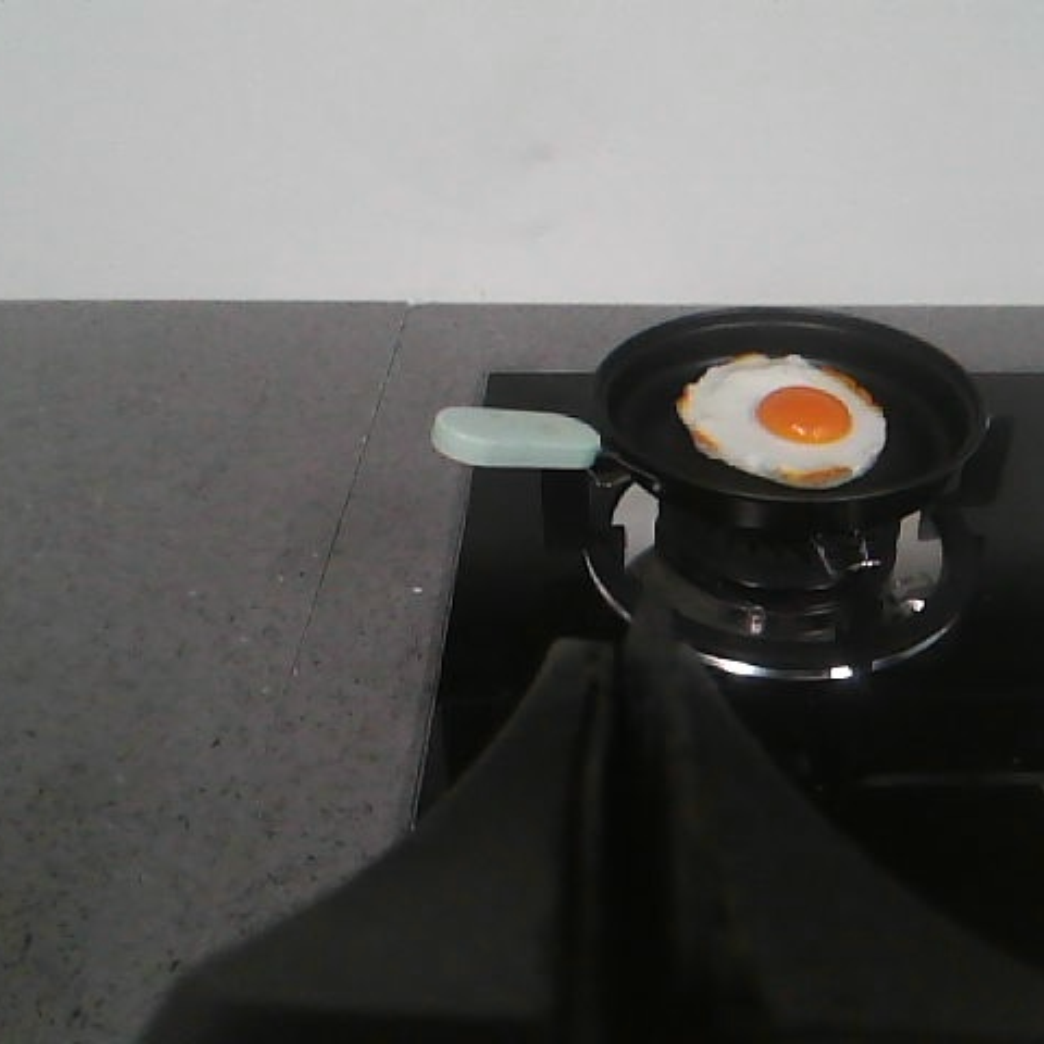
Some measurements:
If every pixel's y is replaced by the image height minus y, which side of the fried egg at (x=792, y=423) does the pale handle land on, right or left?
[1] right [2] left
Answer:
[2]
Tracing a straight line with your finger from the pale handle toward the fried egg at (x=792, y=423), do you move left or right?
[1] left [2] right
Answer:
[2]
